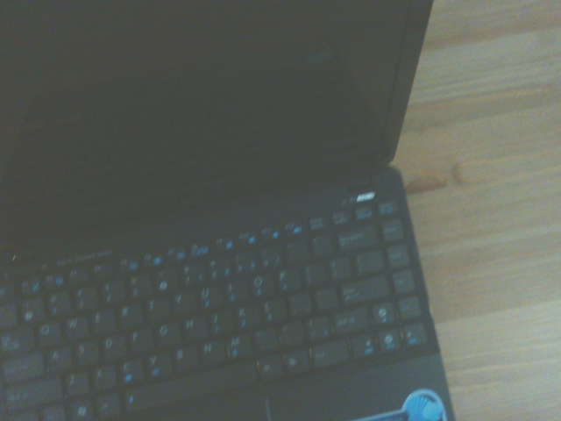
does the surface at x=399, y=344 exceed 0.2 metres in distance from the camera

Yes

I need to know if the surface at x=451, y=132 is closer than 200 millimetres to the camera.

No

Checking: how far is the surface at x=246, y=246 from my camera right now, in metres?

Close to 0.366 metres.

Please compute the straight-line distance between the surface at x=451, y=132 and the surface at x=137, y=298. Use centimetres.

Best guess: 26.1 centimetres.

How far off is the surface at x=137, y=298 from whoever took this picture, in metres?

The camera is 0.362 metres from the surface at x=137, y=298.

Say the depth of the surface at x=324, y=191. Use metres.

Approximately 0.375 metres.

